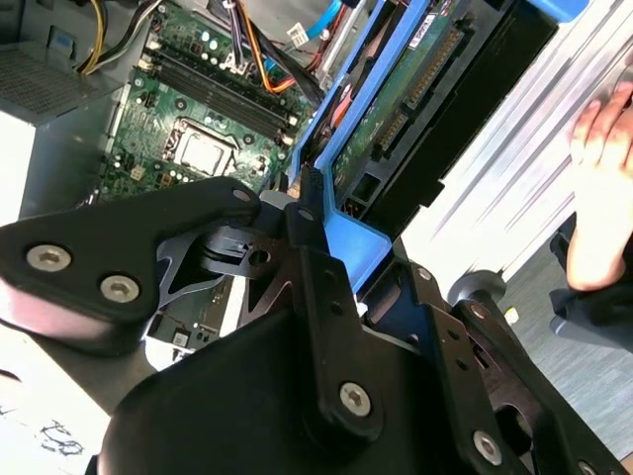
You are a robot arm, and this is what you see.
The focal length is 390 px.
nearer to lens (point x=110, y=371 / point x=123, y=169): point x=110, y=371
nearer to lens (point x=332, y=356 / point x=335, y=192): point x=332, y=356
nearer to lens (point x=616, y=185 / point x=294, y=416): point x=294, y=416
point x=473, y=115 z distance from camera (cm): 12
